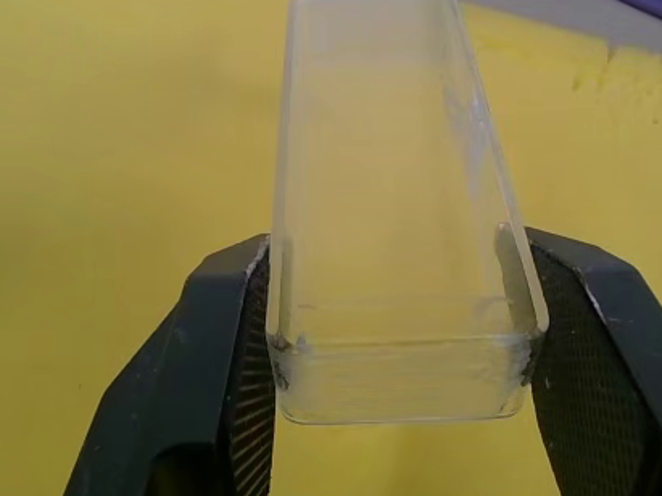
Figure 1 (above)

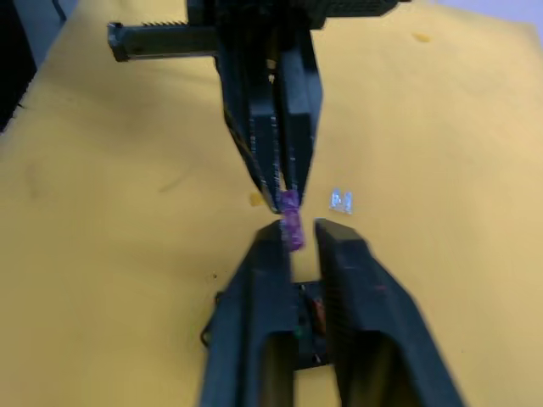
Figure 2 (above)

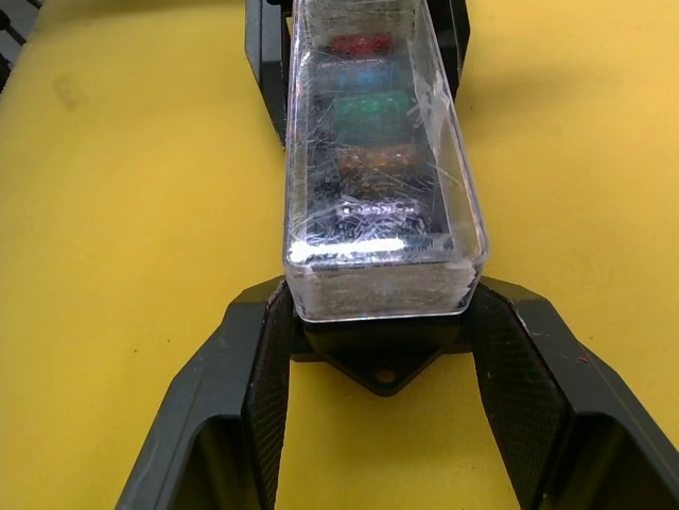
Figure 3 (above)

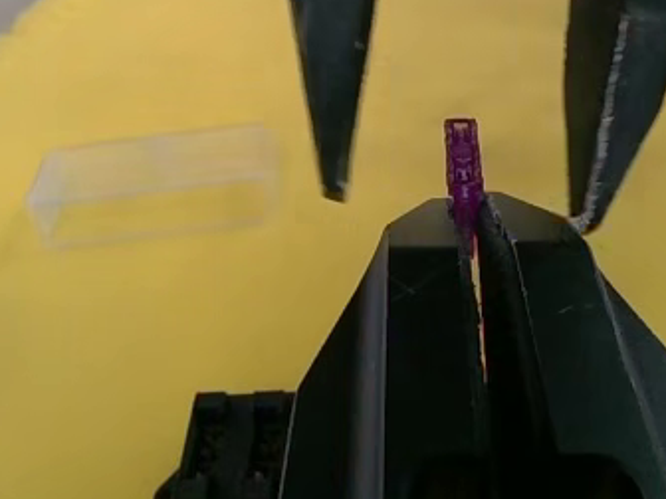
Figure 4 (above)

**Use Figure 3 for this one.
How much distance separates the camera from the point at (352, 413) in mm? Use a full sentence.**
From where the picture was taken, the point at (352, 413) is about 99 mm away.

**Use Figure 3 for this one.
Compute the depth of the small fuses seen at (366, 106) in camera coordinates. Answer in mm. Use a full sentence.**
Along the camera's viewing axis, the small fuses seen at (366, 106) is 103 mm out.

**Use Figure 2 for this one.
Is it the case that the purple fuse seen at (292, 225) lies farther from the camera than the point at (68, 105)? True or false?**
false

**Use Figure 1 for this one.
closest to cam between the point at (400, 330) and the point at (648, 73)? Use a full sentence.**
Between the point at (400, 330) and the point at (648, 73), the one that comes first in depth is the point at (400, 330).

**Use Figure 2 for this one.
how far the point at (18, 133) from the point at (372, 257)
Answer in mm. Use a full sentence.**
Measured in 3D, the distance from the point at (18, 133) to the point at (372, 257) is 270 mm.

